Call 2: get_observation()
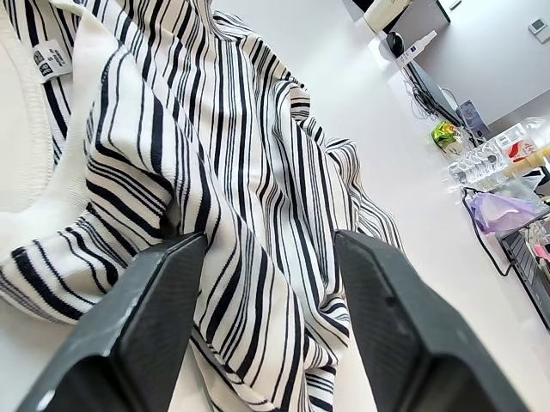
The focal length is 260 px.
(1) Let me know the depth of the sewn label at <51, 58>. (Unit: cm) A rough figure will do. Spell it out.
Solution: thirteen centimetres
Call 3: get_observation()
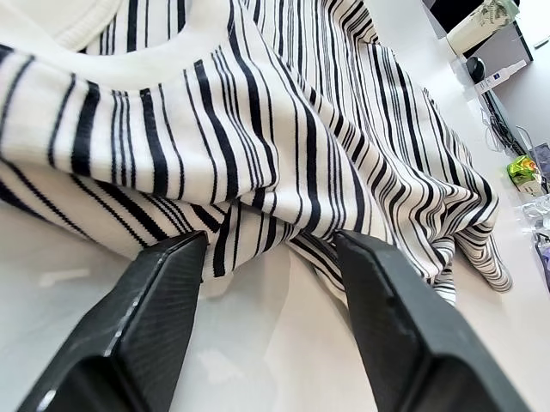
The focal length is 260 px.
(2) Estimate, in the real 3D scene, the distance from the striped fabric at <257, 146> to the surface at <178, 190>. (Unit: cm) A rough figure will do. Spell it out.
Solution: four centimetres
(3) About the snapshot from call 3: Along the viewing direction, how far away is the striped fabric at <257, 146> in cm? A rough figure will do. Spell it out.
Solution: ten centimetres
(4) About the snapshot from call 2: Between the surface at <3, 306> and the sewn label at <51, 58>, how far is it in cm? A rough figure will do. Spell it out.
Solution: twelve centimetres
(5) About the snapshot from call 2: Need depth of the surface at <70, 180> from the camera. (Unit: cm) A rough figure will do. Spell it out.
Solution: eleven centimetres
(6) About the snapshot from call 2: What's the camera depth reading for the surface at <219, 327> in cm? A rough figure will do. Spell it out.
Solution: ten centimetres
